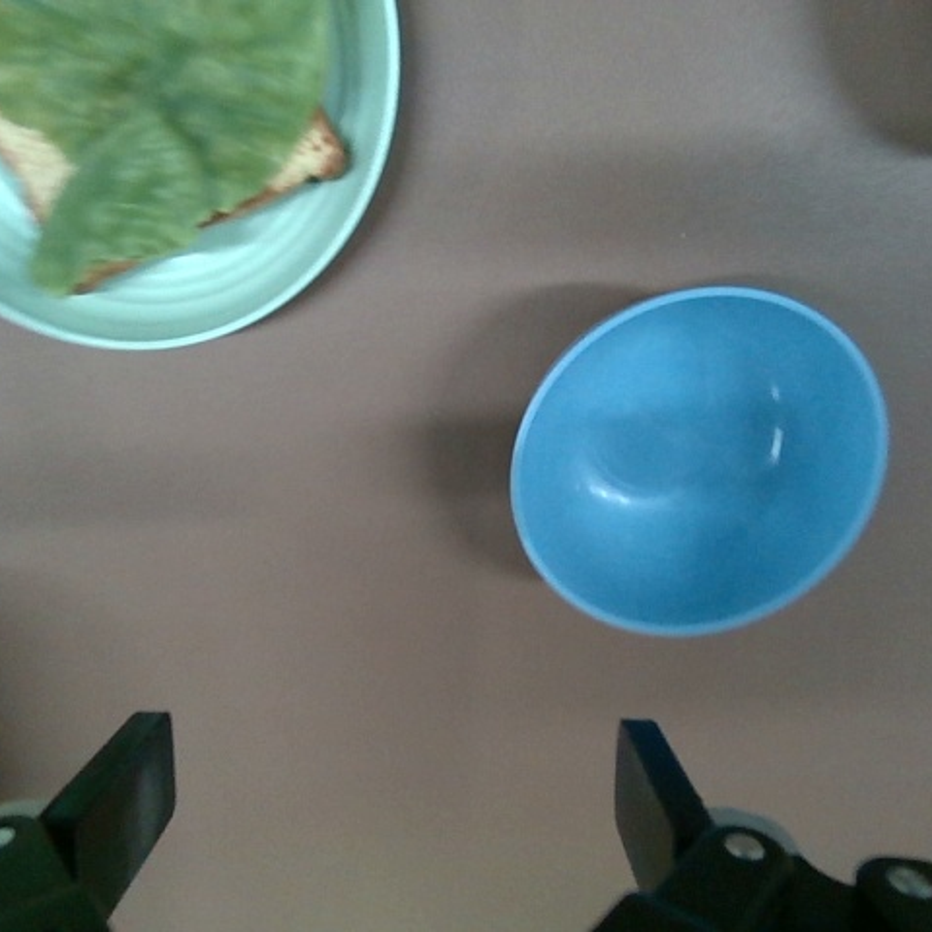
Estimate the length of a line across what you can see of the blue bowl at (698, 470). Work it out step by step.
Real size ≈ 13.3 cm
Edges: (513, 461), (886, 461)
Size in pixels = 886 - 513 = 373 px
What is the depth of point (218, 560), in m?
0.348
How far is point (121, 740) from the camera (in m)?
0.135
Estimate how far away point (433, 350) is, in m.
0.311
